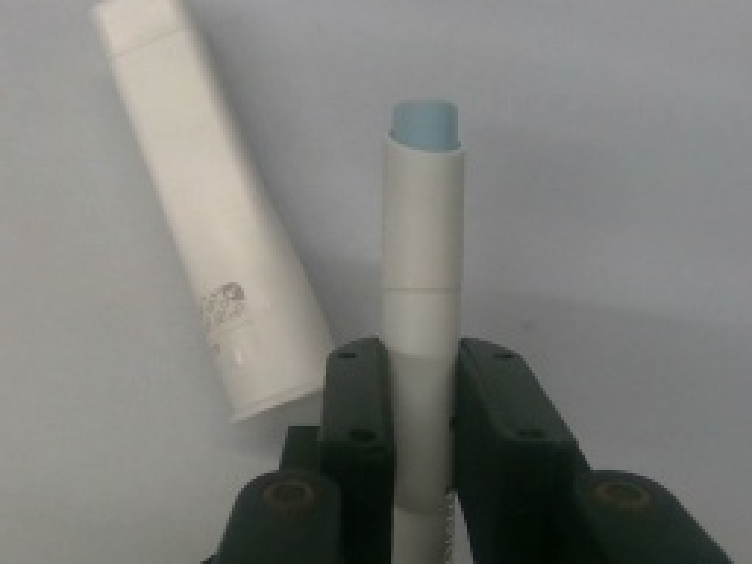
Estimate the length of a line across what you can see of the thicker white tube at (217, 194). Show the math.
True size ≈ 1.9 cm
Endpoints: (165, 213), (256, 181)
Size in the image = √((256 − 165)² + (213 − 181)²) = 96 px
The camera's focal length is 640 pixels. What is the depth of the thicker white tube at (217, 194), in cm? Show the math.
Distance = focal length × true size ÷ size in the image = 640 × 1.9 ÷ 96 = 12.7 cm
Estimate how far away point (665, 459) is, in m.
0.141
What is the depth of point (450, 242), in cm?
8.4
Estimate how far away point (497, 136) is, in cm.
14.3
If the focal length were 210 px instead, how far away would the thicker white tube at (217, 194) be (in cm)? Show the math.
Distance = focal length × true size ÷ size in the image = 210 × 1.9 ÷ 96 = 4.2 cm
